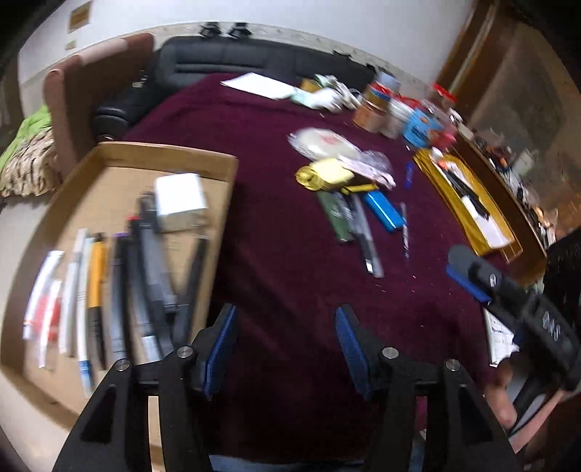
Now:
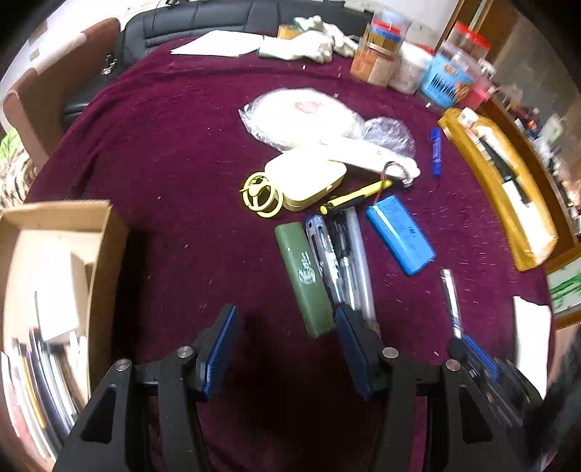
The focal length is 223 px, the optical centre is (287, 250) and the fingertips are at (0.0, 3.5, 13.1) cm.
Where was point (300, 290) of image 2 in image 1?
[333, 219]
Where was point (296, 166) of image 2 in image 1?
[328, 166]
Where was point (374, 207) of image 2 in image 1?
[369, 196]
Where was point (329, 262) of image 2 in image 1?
[346, 212]
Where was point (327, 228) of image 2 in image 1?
[344, 199]
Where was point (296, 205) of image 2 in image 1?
[327, 186]
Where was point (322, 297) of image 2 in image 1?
[344, 224]
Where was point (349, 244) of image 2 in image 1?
[356, 209]
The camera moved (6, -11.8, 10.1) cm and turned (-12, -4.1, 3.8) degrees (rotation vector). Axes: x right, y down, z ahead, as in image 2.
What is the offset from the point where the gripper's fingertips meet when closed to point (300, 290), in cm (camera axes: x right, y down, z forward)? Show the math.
Same point in image 1: (333, 219)
Lens distortion: small
Corrected for the turn = (333, 219) rotated by (12, 4.1, -3.8) degrees = (349, 164)
Parallax in y = 164 - 290 = -126 px
Pixels from centre = 164 - 250 = -86 px
Depth = (focal length * move down - pixels from centre * move ahead) / parallax = (223 * (-11.8) - (-86) * 10.1) / (-126) = (-2631.4 - (-868.6)) / (-126) = -1762.8 / (-126) = 14.0 cm
Right of the camera = (x - centre x) * depth / focal length = (300 - 287) * 14.0 / 223 = 0.8 cm
Down from the camera = (y - centre y) * depth / focal length = (290 - 250) * 14.0 / 223 = 2.5 cm
From the fingertips = (right, down, depth) - fingertips = (0.8, 2.5, 14.0) - (0.0, 3.5, 13.1) = (0.8, -1.0, 0.9) cm
If I closed now, would that point be between the fingertips? maybe
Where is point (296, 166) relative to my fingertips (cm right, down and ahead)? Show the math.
Same point in image 1: (328, 166)
Lens distortion: too large to triangulate
Estimated depth ≈ 16.8 cm
Right of the camera ≈ 0.7 cm
Down from the camera ≈ -6.6 cm
From the fingertips = (right, down, depth) - fingertips = (0.7, -6.6, 16.8) - (0.0, 3.5, 13.1) = (0.7, -10.1, 3.7) cm
If I closed now, would that point be between the fingertips? no
